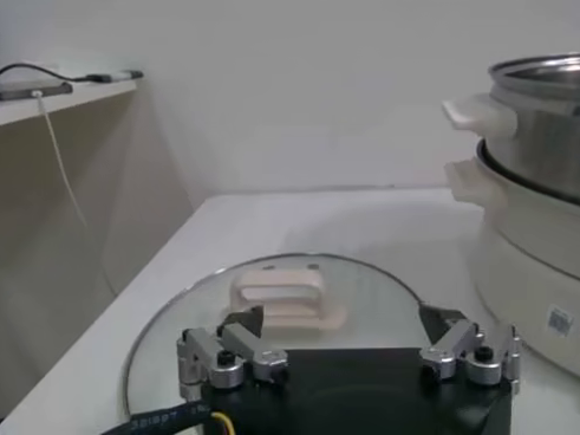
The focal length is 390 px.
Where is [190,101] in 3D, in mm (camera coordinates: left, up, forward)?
(166, 196, 670)

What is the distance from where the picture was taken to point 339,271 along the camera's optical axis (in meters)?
0.450

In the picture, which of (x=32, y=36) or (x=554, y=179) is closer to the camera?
(x=554, y=179)

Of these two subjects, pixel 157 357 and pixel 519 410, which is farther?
pixel 157 357

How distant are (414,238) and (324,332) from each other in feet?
0.693

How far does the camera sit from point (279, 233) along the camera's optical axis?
1.850 ft

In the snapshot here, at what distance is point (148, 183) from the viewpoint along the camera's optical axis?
29.52 inches

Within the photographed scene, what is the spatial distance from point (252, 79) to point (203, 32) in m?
0.100

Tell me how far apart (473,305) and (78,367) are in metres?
0.381

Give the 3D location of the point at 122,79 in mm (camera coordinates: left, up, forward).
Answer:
(260, 214, 626)

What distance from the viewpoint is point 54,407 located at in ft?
1.086

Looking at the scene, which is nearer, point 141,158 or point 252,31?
point 252,31

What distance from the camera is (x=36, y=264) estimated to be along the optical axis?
875 millimetres

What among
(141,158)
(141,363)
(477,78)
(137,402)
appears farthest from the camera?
(141,158)

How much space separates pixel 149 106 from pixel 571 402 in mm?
696

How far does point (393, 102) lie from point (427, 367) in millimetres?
523

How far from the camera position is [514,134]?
0.897 ft

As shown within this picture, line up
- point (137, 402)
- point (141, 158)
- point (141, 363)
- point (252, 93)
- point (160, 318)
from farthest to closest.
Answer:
point (141, 158), point (252, 93), point (160, 318), point (141, 363), point (137, 402)

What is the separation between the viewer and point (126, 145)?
0.726 metres

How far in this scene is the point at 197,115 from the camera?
2.225 ft

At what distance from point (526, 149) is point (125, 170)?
677 mm

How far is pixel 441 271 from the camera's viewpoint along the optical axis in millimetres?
434

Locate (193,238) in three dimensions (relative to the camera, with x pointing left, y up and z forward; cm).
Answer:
(14.0, -3.0, 57.9)
